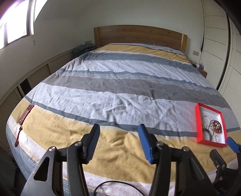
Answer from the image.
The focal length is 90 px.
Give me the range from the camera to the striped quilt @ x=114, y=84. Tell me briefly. The range from the camera to the striped quilt @ x=114, y=84 is 52.1 centimeters.
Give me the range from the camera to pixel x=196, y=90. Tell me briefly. The range from the camera to pixel x=196, y=90 is 47.3 centimeters.
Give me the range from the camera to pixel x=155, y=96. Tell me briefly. The range from the camera to pixel x=155, y=96 is 43.7 centimeters.
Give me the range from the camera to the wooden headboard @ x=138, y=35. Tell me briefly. The range from the camera to the wooden headboard @ x=138, y=35 is 136.9 centimeters.
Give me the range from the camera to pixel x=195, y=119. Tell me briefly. The range from the camera to pixel x=195, y=119 is 31.0 centimeters.
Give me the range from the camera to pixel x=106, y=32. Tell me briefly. The range from the camera to pixel x=106, y=32 is 144.5 centimeters.
